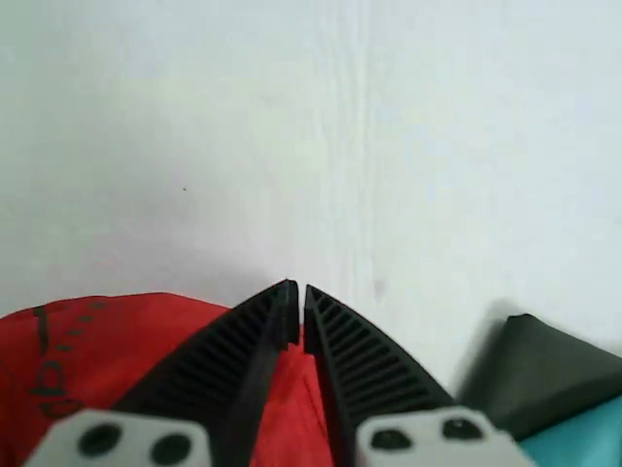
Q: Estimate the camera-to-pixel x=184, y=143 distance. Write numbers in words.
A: Twenty centimetres.
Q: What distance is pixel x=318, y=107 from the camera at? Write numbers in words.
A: Twenty centimetres.
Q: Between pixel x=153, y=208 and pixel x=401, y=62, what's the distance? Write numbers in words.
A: Thirteen centimetres.
